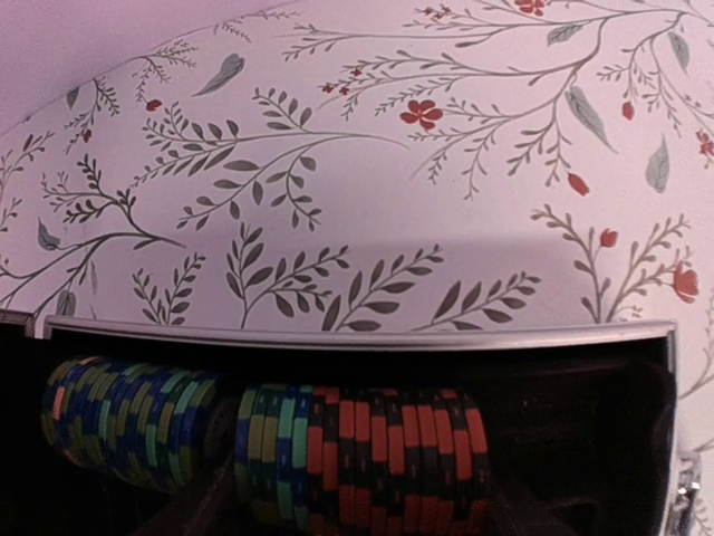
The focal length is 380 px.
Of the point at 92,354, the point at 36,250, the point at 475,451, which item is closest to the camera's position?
the point at 475,451

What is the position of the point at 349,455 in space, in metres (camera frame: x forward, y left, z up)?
(0.070, 0.001, -0.039)

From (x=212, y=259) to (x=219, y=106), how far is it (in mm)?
69

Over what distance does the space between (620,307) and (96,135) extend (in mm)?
247

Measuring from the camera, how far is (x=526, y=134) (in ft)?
0.432

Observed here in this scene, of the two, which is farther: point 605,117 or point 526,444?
point 605,117

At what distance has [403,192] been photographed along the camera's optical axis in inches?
5.21

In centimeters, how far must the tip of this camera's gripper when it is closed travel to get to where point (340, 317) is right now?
4.7

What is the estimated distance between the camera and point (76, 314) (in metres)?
0.138

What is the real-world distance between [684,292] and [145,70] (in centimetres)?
27.0

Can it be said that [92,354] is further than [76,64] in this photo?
No

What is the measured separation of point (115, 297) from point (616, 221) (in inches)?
7.97

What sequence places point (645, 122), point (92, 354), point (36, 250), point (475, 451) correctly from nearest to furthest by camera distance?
point (475, 451) → point (92, 354) → point (645, 122) → point (36, 250)

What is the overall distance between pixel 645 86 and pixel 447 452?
0.181 meters

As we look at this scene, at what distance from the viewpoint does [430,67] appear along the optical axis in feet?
0.466

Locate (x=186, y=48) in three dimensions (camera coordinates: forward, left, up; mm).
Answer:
(161, 86, 110)

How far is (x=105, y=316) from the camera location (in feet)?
0.447

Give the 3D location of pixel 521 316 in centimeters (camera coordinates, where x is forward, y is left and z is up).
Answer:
(11.9, -5.6, -1.8)

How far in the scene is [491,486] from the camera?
0.211 feet

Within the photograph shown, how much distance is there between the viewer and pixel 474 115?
0.135 meters

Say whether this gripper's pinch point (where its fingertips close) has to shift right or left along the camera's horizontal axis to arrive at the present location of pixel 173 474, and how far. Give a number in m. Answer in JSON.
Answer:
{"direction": "left", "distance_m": 0.046}

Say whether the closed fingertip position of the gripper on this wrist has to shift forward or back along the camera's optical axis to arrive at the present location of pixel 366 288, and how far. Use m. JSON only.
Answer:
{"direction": "forward", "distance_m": 0.033}

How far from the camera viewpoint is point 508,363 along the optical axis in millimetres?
92

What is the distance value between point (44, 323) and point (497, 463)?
0.146 metres

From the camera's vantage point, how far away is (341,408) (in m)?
0.079

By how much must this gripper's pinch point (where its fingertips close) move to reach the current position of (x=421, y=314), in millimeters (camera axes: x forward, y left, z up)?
(30, -22, 35)
